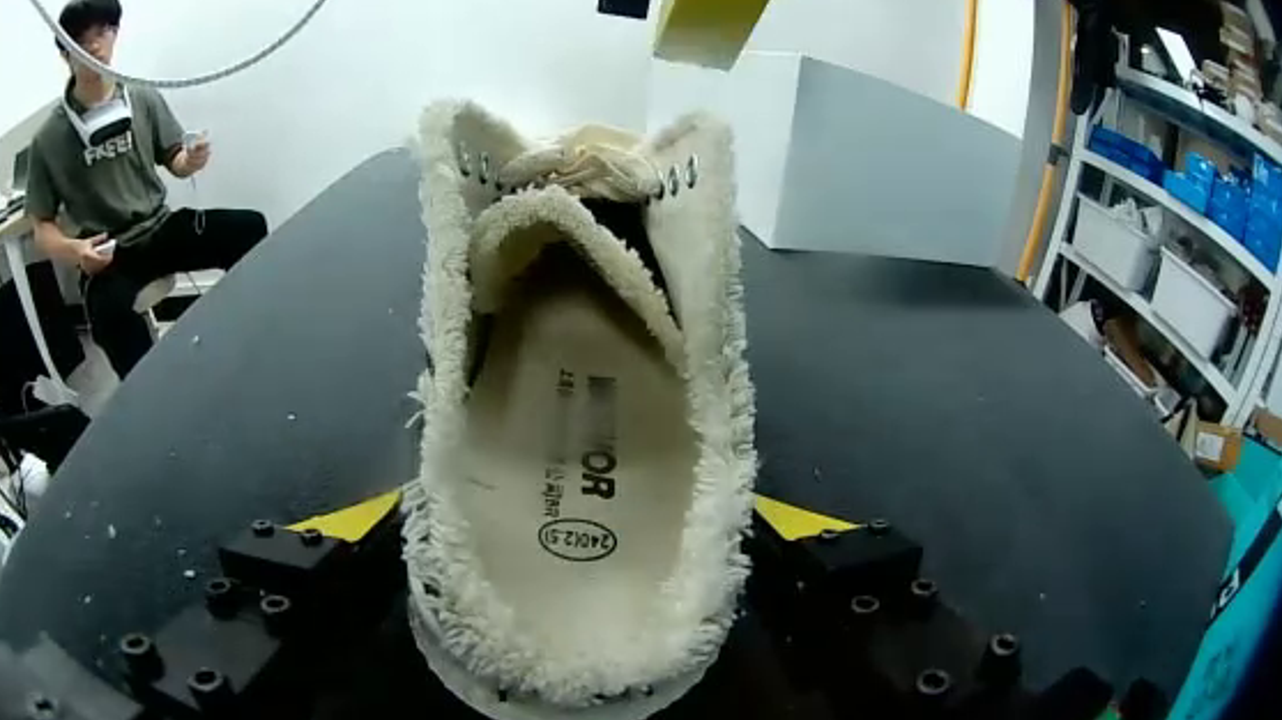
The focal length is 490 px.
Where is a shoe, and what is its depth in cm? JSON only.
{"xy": [581, 498], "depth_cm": 11.0}
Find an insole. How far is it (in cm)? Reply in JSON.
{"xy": [581, 449], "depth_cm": 12.3}
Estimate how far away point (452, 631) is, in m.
0.06
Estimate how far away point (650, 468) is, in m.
0.12
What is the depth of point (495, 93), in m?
1.35
